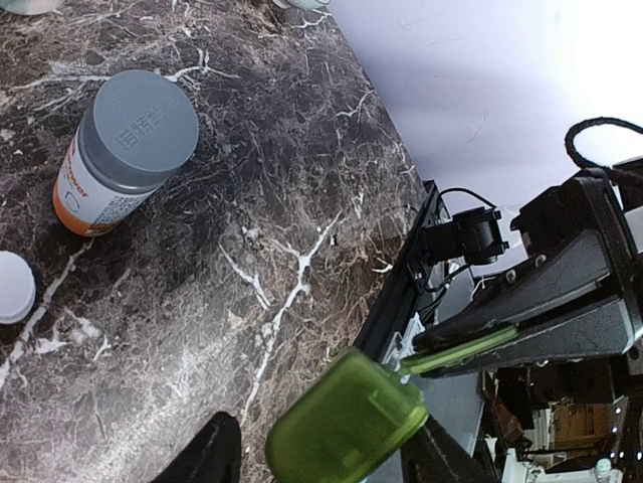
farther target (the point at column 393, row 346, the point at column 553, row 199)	point at column 393, row 346
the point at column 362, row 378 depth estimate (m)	0.073
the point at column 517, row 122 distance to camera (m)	0.581
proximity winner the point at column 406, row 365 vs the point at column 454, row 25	point at column 406, row 365
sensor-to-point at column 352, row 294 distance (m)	0.393
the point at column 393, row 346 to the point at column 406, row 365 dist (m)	0.353
